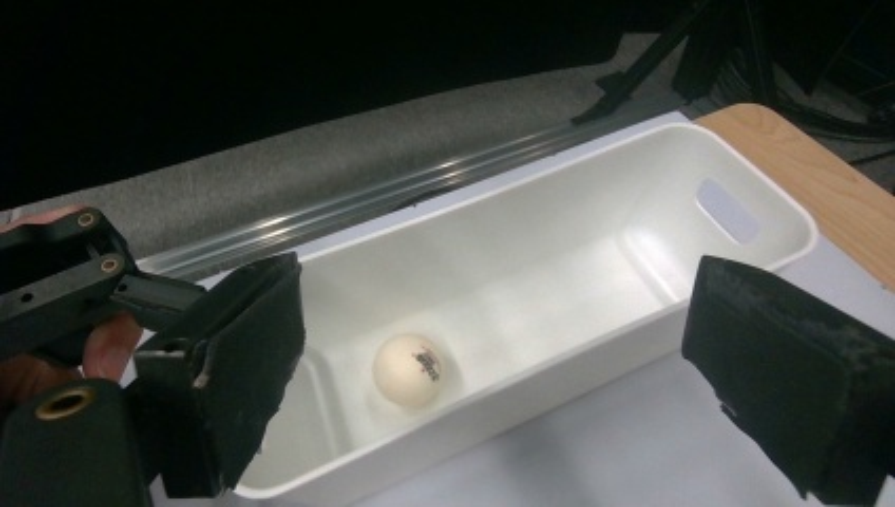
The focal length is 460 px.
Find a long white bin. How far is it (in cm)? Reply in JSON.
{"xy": [532, 269], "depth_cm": 31.0}
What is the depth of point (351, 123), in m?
1.39
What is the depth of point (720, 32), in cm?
123.2
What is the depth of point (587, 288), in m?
0.31
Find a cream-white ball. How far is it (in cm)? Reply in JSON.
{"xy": [408, 372], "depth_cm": 25.9}
